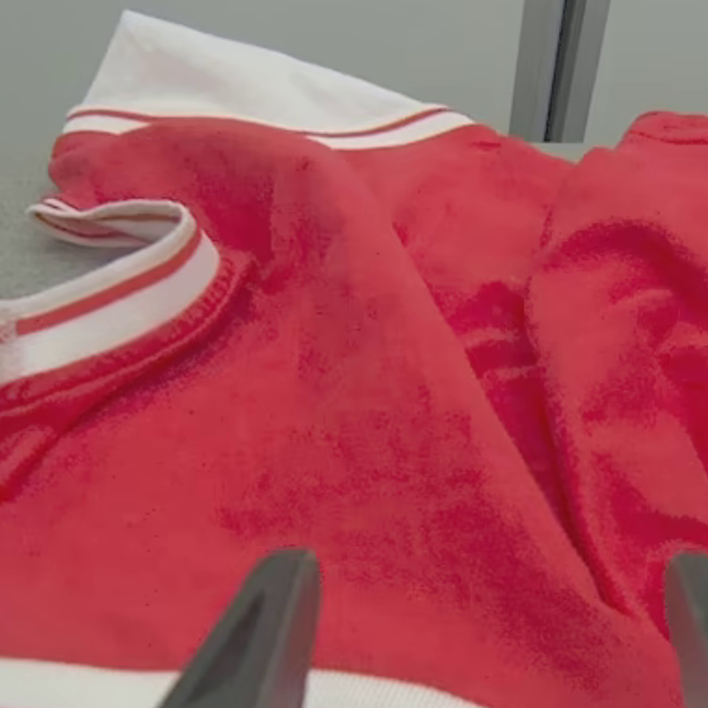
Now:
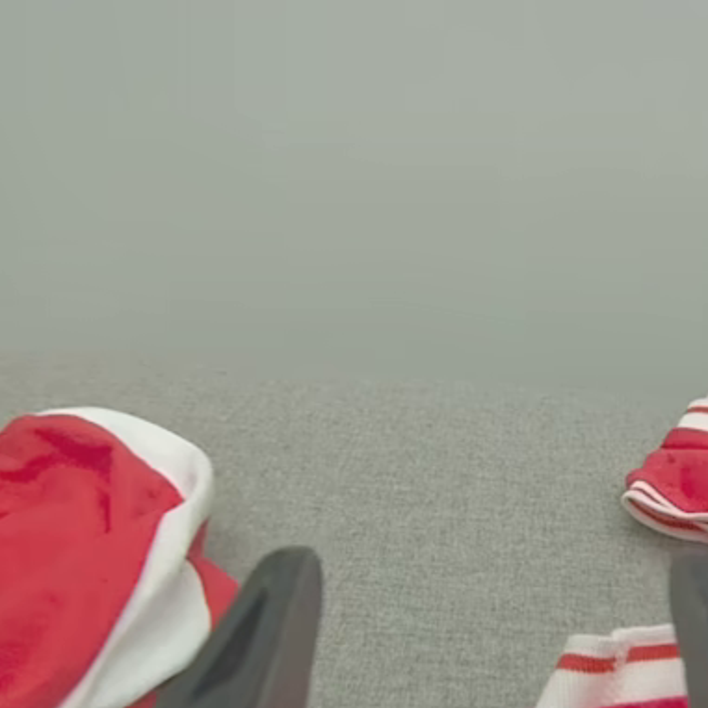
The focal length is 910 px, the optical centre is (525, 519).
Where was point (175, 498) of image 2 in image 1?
out of view
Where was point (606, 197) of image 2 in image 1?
out of view
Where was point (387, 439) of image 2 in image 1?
out of view
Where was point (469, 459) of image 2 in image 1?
out of view
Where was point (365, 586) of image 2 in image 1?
out of view
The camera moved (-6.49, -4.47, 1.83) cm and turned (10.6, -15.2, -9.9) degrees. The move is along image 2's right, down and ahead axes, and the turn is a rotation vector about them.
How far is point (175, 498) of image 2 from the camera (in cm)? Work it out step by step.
Same point in image 1: out of view, so can't triangulate
Estimated depth ≈ 24.0 cm
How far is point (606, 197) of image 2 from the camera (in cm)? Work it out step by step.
Same point in image 1: out of view, so can't triangulate
Estimated depth ≈ 61.4 cm
